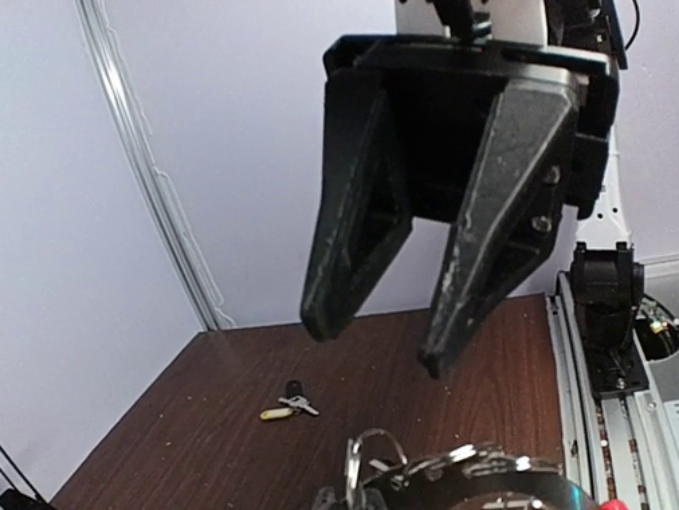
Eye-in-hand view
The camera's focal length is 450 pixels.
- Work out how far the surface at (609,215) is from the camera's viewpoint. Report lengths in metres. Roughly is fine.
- Maybe 0.42 m.
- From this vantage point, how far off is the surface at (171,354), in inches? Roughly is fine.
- It's about 34 in away.
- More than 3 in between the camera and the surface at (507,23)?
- Yes
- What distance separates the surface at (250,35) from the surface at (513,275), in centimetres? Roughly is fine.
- Around 71 cm.
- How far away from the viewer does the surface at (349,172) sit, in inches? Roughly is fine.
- Roughly 5 in.
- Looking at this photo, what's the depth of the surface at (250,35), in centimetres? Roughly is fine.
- Around 70 cm.
